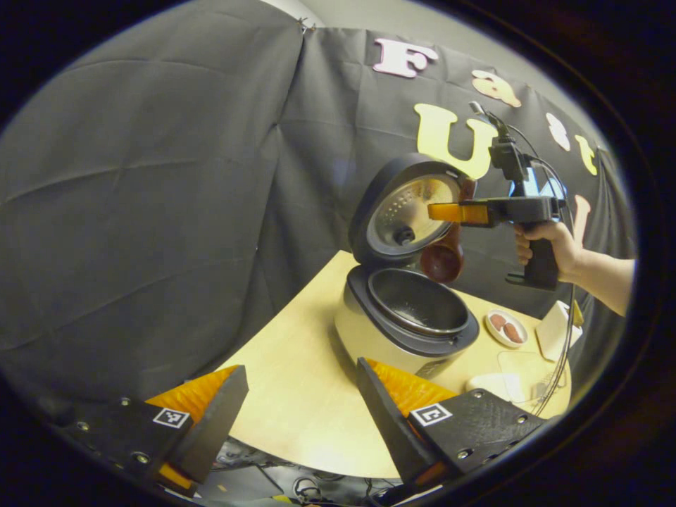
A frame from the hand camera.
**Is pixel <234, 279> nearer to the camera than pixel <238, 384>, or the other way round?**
Pixel <238, 384>

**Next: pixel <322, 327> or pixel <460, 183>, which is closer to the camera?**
Pixel <460, 183>

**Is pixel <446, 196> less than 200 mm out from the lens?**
No

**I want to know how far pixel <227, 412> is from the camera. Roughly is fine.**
82 mm

